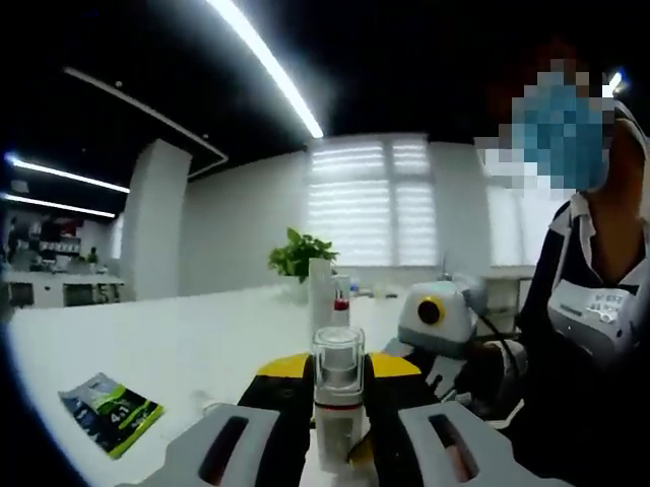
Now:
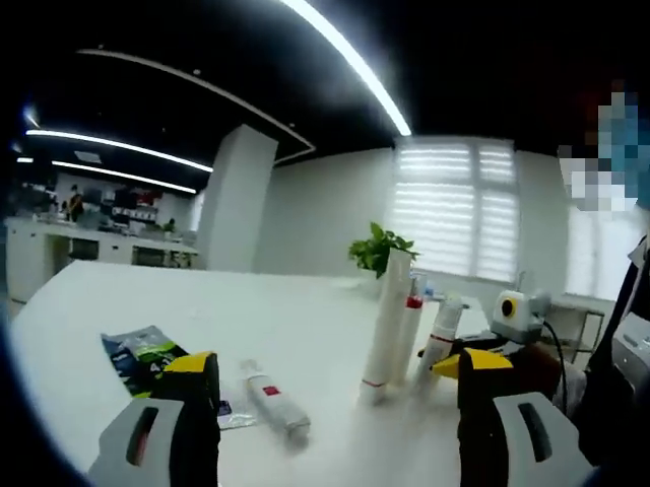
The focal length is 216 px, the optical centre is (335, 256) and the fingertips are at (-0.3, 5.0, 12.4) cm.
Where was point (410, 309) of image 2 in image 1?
[339, 312]
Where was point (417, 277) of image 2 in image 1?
[340, 281]
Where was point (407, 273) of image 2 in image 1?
[330, 279]
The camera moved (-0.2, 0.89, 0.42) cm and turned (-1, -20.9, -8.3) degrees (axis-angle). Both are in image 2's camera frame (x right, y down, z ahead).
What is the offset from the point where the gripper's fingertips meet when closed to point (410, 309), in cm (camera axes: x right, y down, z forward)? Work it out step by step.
Match in image 1: (339, 312)
Lens distortion: small
With the camera's turn undone = (339, 312) rotated by (1, 20.9, 8.3) degrees = (413, 318)
Parallax in y = 318 - 309 = 9 px, too small to triangulate
Estimated depth: about 27.4 cm
Right of the camera: about 10.2 cm
Down from the camera: about 7.2 cm
Offset = (right, down, depth) - fingertips = (10.2, 7.2, 27.4) - (-0.3, 5.0, 12.4) = (10.5, 2.2, 15.0) cm
Would the fingertips close on that exact spot? no
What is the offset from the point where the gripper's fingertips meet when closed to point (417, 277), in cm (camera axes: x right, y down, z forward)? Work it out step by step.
Match in image 1: (340, 281)
Lens distortion: small
With the camera's turn undone = (340, 281) rotated by (1, 20.9, 8.3) degrees = (419, 285)
Parallax in y = 285 - 277 = 8 px, too small to triangulate
Estimated depth: about 27.9 cm
Right of the camera: about 11.3 cm
Down from the camera: about 2.8 cm
Offset = (right, down, depth) - fingertips = (11.3, 2.8, 27.9) - (-0.3, 5.0, 12.4) = (11.6, -2.2, 15.5) cm
Would the fingertips close on that exact spot? no
